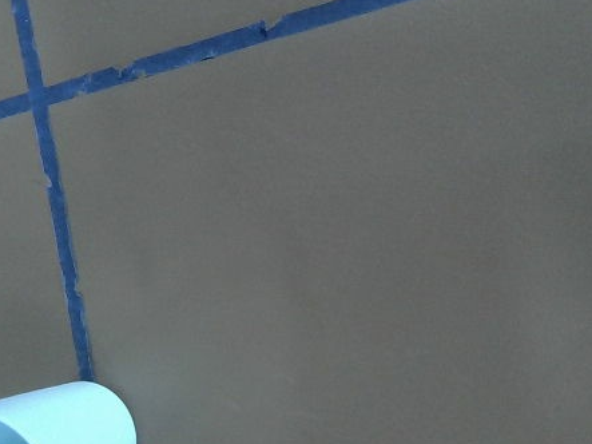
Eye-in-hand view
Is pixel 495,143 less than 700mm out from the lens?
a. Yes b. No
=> a
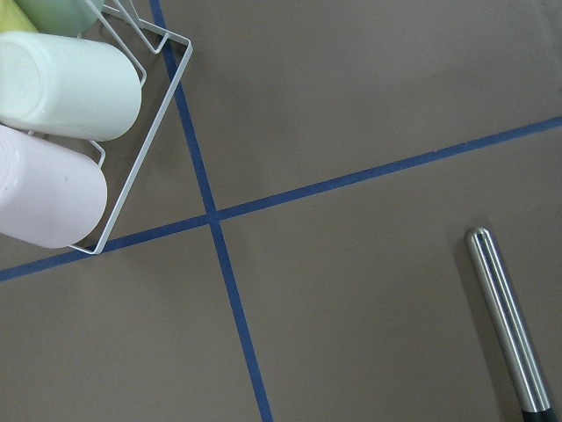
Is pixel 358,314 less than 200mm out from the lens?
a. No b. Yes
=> a
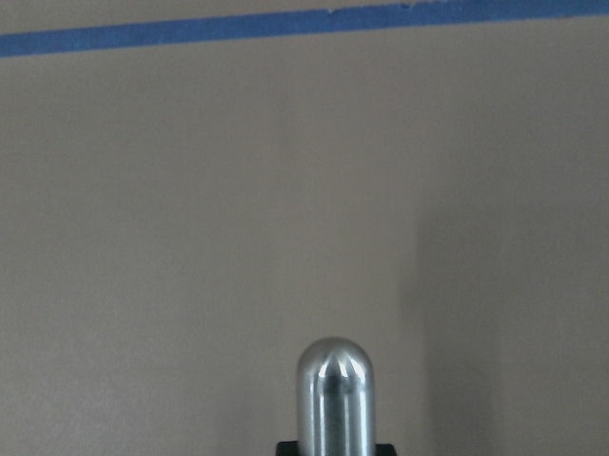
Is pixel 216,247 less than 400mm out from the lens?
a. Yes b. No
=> a
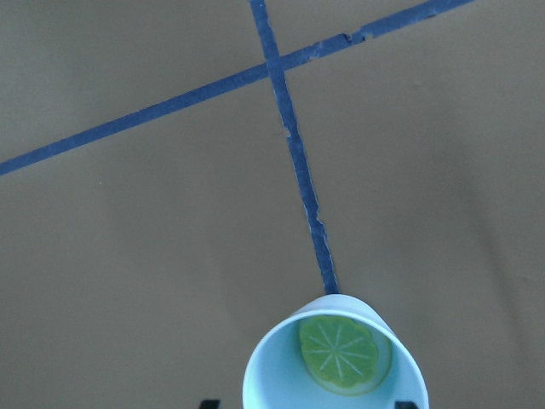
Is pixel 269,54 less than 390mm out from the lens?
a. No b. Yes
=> b
